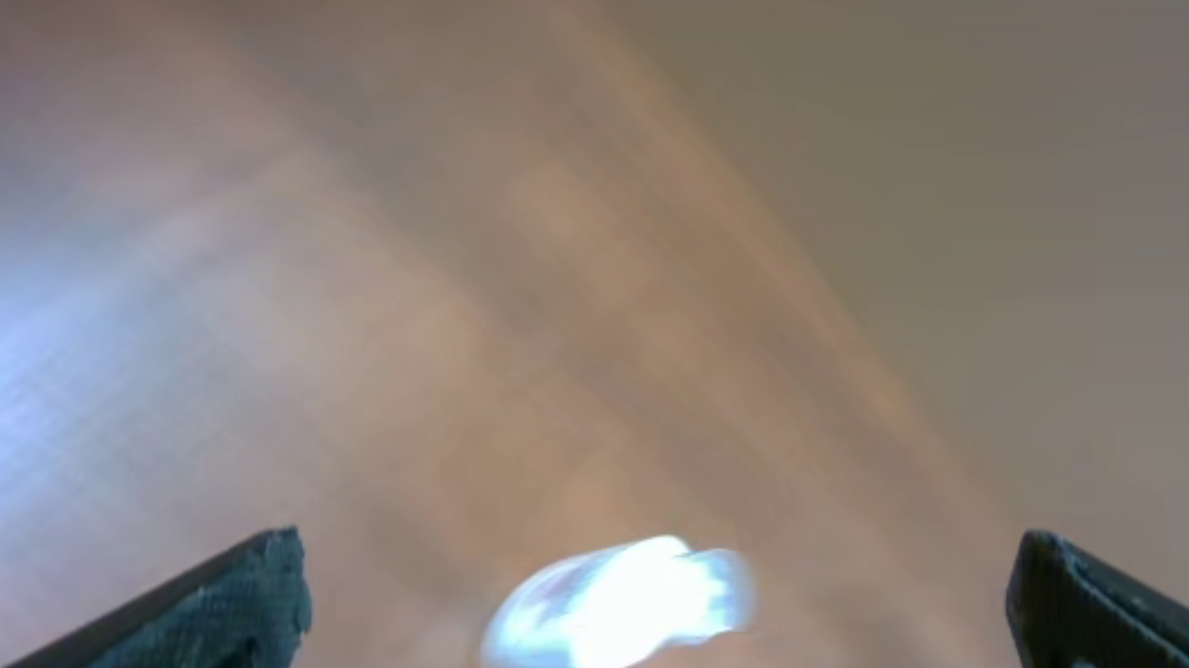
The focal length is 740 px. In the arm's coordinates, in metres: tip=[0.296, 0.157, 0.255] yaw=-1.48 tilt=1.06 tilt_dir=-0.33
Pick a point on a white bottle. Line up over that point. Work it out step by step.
White bottle: pixel (644, 596)
Going straight down, the gripper lands at: (262, 633)
Gap right in the picture ≈ 0.119 m
Gap up in the picture ≈ 0.016 m
Picture right, in the arm's axes = (cos(yaw), sin(yaw)) = (cos(-1.48), sin(-1.48)) = (0.091, -0.996)
Picture up, in the arm's axes = (-sin(yaw), cos(yaw)) = (0.996, 0.091)
Move = gap right × picture right + gap up × picture up = 0.119 × (0.091, -0.996) + 0.016 × (0.996, 0.091) = (0.027, -0.117) m
Target = tip + move = (0.296, 0.157) + (0.027, -0.117) = (0.323, 0.040) m
Length of the move = √(0.027² + (-0.117)²) = 0.120 m
Already lined up (within 0.02 m)? 0.120 ≥ 0.02, so no
